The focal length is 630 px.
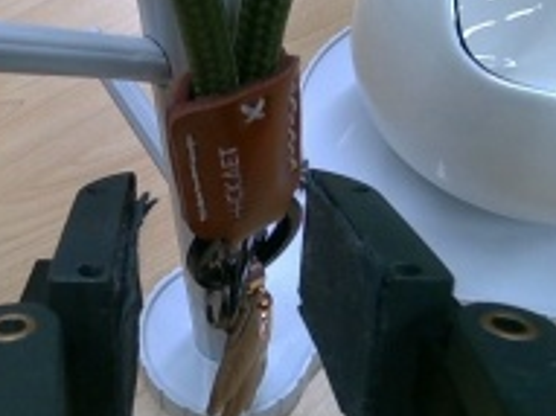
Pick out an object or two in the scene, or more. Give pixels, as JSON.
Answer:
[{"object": "small brass-coloured key", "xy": [240, 356]}]

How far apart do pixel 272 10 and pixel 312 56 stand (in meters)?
0.235

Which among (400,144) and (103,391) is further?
(400,144)

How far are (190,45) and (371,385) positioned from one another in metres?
0.048

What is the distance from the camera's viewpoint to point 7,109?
0.924 ft

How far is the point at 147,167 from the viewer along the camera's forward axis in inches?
10.44

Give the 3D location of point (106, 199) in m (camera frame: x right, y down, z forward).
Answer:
(-0.025, -0.001, 0.091)

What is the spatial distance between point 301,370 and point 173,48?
140mm

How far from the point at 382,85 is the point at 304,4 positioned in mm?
139

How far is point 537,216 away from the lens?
0.212m

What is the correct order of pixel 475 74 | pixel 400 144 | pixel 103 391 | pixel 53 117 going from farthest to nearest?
1. pixel 53 117
2. pixel 400 144
3. pixel 475 74
4. pixel 103 391

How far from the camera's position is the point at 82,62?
0.300 ft

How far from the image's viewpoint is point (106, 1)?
13.16 inches

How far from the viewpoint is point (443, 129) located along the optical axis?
0.198m

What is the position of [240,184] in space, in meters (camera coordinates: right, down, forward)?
(-0.006, -0.003, 0.088)

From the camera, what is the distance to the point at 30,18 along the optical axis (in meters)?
0.323

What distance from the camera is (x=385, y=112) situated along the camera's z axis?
0.716 feet

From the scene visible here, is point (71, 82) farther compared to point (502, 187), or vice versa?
point (71, 82)
